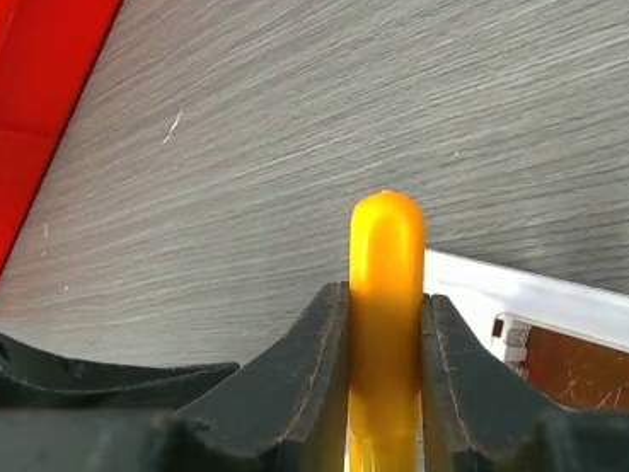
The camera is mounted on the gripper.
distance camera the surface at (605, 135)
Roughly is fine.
about 20 cm
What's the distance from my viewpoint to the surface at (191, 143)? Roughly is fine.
about 39 cm
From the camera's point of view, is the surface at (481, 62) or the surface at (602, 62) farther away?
the surface at (481, 62)
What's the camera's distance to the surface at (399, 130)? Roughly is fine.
about 26 cm
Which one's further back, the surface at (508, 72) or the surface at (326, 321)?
the surface at (508, 72)
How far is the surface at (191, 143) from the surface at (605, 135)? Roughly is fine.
about 25 cm
